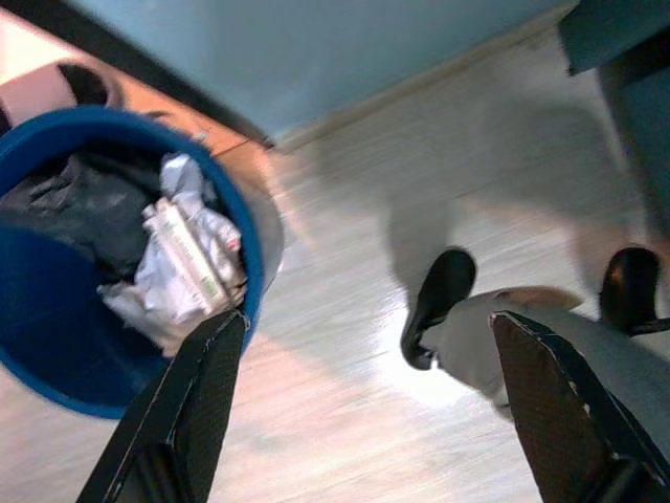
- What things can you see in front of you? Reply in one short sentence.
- I see a blue bin holding crumpled plastic and a dark bag, a person's feet in black footwear, a pale floor and my gripper's fingers.
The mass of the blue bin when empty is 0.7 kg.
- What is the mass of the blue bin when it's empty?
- 0.7 kg
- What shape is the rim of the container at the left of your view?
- Round, like a circle
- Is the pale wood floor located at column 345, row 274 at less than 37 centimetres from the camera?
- Nope.
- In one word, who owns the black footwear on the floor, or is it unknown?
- Unknown
